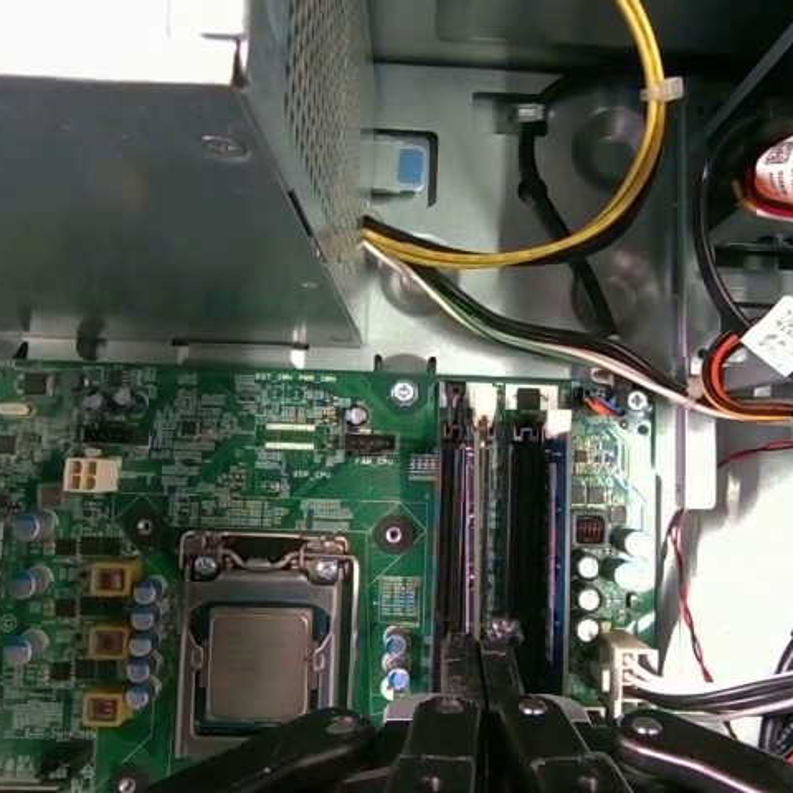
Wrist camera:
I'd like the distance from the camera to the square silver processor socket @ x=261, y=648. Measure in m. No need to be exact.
around 0.19 m
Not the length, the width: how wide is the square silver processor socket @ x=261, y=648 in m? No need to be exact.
around 0.03 m
